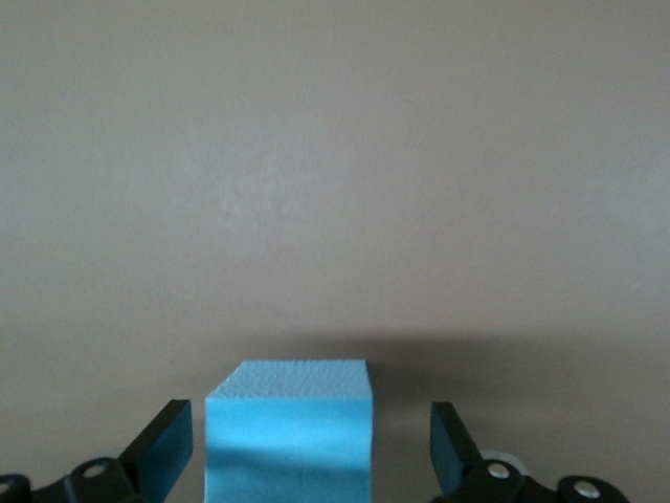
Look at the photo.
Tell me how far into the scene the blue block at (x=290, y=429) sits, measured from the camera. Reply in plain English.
Maybe 0.128 meters.
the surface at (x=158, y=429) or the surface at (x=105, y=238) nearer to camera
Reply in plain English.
Closer: the surface at (x=158, y=429)
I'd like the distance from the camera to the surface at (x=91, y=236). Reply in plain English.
Depth: 0.187 meters.
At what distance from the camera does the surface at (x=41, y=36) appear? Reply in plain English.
Its depth is about 0.187 meters.
